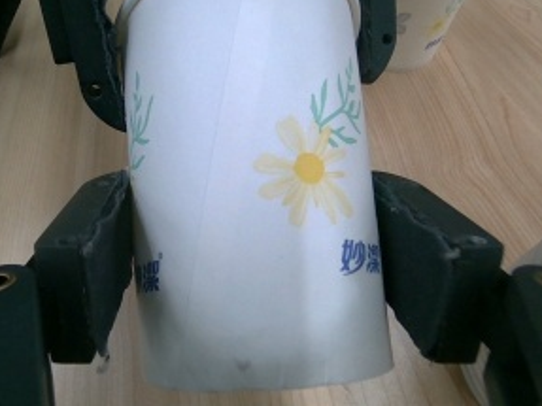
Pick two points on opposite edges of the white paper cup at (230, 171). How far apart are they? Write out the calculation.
Actual size ≈ 4.6 cm
Edges: (133, 179), (369, 160)
Apparent size = √((369 - 133)² + (179 - 160)²) = 237 px
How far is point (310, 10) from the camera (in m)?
0.078
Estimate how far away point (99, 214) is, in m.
0.072
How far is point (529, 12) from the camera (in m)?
0.298
